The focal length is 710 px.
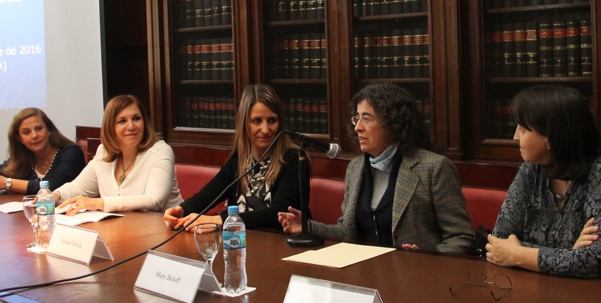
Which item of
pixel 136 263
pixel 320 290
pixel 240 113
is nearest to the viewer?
pixel 320 290

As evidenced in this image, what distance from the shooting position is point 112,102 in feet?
10.6

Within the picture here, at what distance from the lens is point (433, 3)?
3359 millimetres

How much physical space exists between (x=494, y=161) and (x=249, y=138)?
1150mm

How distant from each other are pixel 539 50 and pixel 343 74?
1017mm

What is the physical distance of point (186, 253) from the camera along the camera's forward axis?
212 centimetres

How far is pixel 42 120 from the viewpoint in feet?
12.3

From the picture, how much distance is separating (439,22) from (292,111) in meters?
1.04

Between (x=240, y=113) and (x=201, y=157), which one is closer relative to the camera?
(x=240, y=113)

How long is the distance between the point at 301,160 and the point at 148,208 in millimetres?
1119

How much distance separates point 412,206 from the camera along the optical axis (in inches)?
96.6

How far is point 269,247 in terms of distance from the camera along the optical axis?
7.11 feet

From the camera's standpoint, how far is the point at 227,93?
14.1 ft

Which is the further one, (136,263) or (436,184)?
(436,184)

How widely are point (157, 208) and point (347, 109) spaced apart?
1167mm

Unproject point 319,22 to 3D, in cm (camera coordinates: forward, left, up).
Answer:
(383, -10, 69)

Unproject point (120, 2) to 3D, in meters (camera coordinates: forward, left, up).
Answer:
(5.24, 1.32, 1.09)

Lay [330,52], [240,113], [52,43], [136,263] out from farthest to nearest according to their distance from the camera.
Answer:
[52,43]
[330,52]
[240,113]
[136,263]

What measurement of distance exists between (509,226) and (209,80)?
8.78ft

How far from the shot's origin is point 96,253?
2101 millimetres

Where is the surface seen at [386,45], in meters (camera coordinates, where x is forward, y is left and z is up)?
(3.61, -0.44, 0.54)

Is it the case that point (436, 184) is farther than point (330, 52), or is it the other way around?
point (330, 52)

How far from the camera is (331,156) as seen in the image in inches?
82.4
